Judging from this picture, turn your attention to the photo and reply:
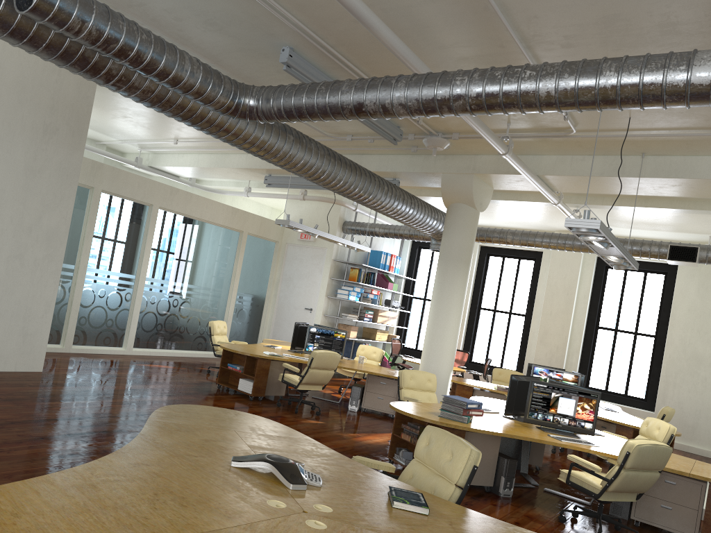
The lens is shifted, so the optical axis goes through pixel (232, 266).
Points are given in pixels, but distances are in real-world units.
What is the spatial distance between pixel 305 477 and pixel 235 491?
21.1 inches

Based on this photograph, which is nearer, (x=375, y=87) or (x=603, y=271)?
(x=375, y=87)

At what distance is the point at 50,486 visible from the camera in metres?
2.72

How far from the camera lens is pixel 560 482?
7942mm

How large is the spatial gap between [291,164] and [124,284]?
17.9 feet

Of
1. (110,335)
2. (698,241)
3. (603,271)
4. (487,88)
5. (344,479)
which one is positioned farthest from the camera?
(603,271)

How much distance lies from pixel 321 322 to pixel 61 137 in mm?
8156

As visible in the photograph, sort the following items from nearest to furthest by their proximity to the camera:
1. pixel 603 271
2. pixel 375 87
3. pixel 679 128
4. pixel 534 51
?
pixel 375 87
pixel 534 51
pixel 679 128
pixel 603 271

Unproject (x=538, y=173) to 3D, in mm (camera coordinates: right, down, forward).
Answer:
(4489, -1370, 9034)

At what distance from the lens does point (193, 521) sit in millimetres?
2617

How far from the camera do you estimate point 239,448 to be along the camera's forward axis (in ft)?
12.9

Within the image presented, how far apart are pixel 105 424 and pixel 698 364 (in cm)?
1290

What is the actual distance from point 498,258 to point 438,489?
19752mm

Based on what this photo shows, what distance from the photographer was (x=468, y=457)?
13.0ft

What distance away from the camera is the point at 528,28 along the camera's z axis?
540cm

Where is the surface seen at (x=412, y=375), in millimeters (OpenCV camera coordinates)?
(2541, 1537, 8711)

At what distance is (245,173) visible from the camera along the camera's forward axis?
1315cm

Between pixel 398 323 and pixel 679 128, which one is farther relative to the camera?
pixel 398 323

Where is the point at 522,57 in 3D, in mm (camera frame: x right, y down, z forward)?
(2821, -2036, 5989)

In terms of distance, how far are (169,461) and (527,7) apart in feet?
15.0

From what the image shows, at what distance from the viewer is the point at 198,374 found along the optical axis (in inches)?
449

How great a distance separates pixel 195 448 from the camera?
12.2ft
